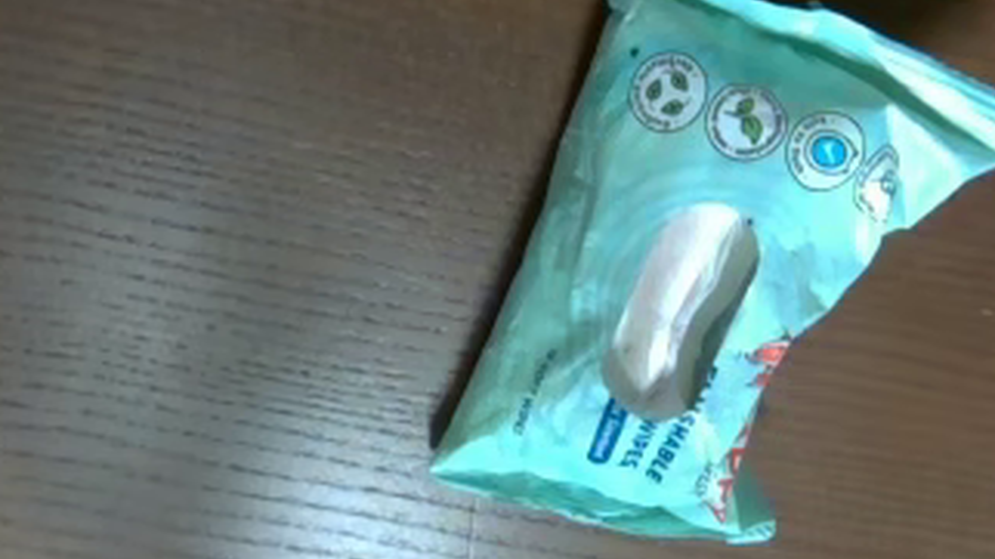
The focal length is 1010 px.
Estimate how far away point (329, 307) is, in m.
0.233
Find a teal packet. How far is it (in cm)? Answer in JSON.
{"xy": [774, 134], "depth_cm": 18.1}
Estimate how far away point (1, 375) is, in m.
0.239
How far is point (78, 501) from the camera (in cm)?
25.6
